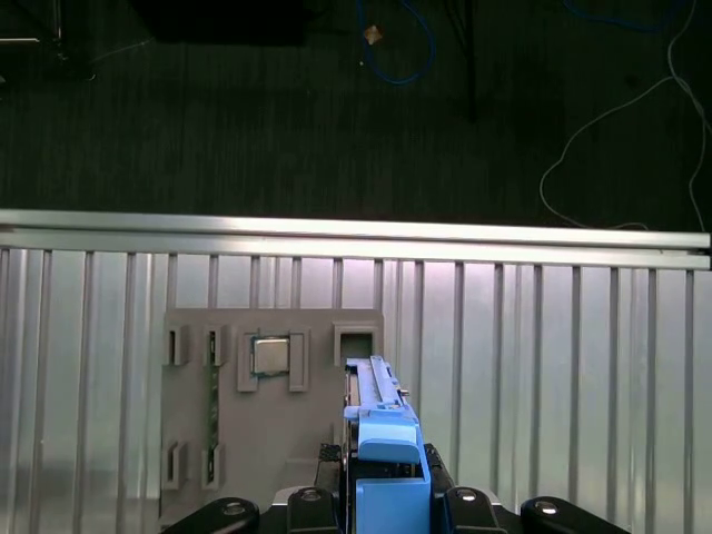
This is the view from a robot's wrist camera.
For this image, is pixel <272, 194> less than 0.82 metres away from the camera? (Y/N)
N.
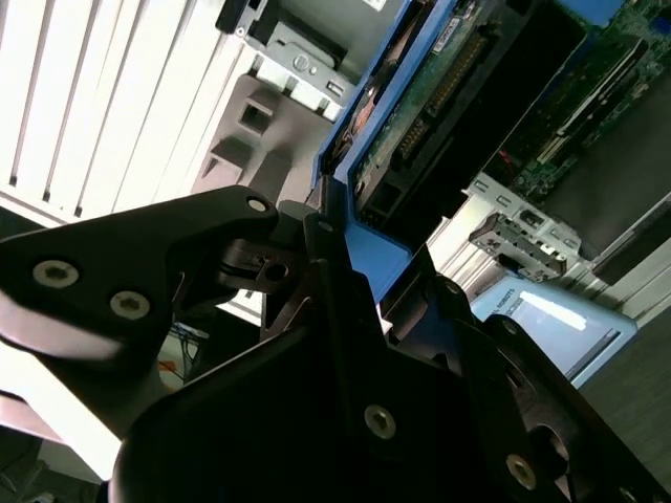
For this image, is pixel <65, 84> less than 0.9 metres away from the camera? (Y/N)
Y.
